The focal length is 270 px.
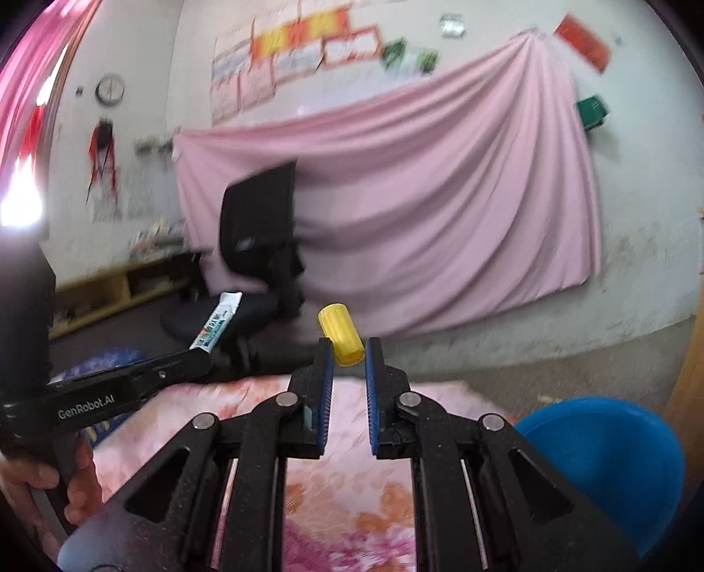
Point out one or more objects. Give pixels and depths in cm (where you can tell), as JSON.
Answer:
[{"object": "yellow cap", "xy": [341, 334], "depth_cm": 12.9}, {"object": "blue bin", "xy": [606, 453]}]

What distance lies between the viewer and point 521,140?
2.566 feet

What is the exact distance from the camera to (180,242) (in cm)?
118.9

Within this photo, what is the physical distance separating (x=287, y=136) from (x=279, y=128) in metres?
0.057

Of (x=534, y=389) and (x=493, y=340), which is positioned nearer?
(x=534, y=389)

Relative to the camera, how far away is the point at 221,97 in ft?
3.633

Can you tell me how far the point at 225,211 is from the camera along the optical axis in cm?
110.8

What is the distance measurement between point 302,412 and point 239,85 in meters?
1.560

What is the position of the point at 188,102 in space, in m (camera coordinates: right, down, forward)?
(-0.958, -1.073, 1.165)

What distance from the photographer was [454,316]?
1006mm

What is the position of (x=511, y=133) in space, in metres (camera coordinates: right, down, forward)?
(0.643, -0.574, 0.798)

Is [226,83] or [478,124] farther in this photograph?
[226,83]

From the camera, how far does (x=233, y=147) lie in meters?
1.063

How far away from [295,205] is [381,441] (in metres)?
1.101

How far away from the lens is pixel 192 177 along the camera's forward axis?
44.15 inches

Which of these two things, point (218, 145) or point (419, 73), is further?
point (218, 145)

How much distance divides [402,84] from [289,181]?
63.5 cm

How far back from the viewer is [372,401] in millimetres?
77
